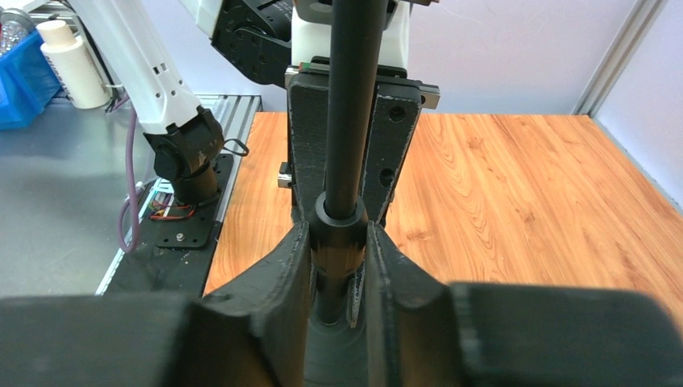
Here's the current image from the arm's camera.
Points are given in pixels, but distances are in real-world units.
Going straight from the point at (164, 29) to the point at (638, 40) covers 90 centimetres.
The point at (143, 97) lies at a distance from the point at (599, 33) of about 79 centimetres.
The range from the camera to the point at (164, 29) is 66 centimetres.
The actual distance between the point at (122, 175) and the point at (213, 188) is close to 18 centimetres.
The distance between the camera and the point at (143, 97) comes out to 39 centimetres.
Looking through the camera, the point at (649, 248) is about 49 centimetres away.
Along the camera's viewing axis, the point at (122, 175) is 57 centimetres out.
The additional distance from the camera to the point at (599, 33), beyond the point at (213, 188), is 13 centimetres.
